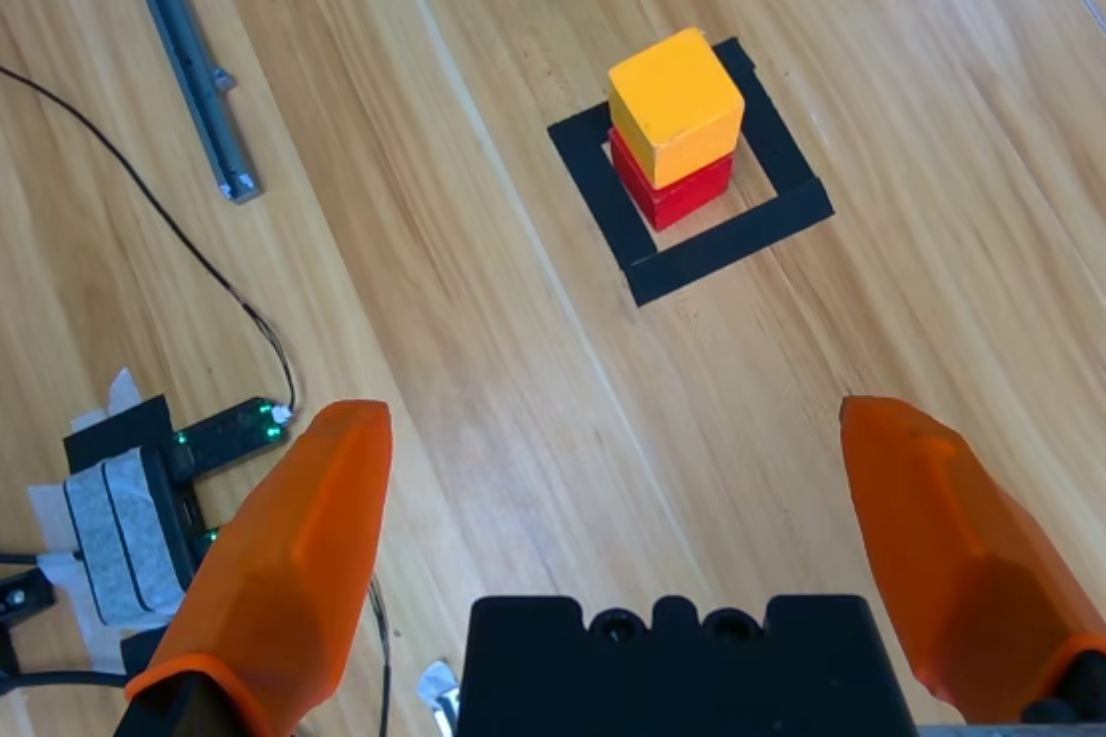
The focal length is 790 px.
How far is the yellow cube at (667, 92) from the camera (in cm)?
31.2
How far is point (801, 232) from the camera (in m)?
0.366
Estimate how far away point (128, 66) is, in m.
0.412
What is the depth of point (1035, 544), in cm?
10.2
